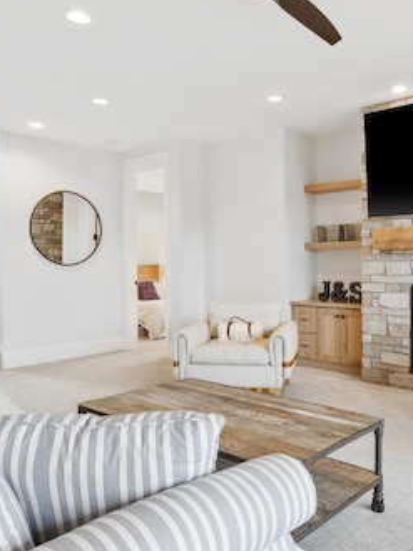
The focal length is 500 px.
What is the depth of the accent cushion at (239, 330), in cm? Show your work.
Edge pixels: (215, 330), (263, 330)
True size ~ 42.2 cm
Size in pixels = 263 - 215 = 48 px
Depth = focal length * true size / size in pixels = 500 * 42.2 / 48 = 439.6 cm
